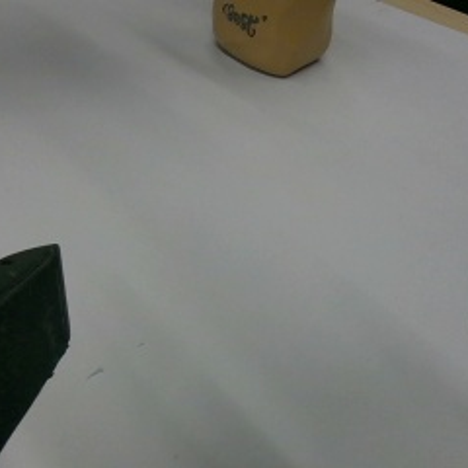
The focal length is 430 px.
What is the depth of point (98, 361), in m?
0.157
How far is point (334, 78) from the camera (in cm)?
29.3
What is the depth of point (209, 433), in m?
0.143
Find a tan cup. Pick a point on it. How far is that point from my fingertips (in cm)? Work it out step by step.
Where the fingertips would meet: at (268, 258), depth ≈ 11.2 cm
Tan cup: at (272, 34), depth ≈ 26.6 cm
Ahead = object depth − fingertip depth = 26.6 − 11.2 = 15.4 cm
Right of the fingertips ≈ 1.4 cm
Down from the fingertips ≈ -13.2 cm
Total distance = √(ahead² + right² + down²) = √(15.4² + 1.4² + (-13.2)²) = 20.3 cm
